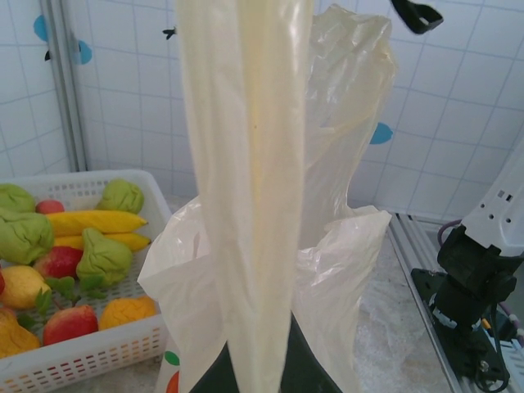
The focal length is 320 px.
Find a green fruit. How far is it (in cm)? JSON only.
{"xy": [123, 196], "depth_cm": 50.8}
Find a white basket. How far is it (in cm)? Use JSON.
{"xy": [74, 190], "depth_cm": 52.8}
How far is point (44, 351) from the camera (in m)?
0.26
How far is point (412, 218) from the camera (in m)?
0.75
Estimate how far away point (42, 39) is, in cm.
62.5
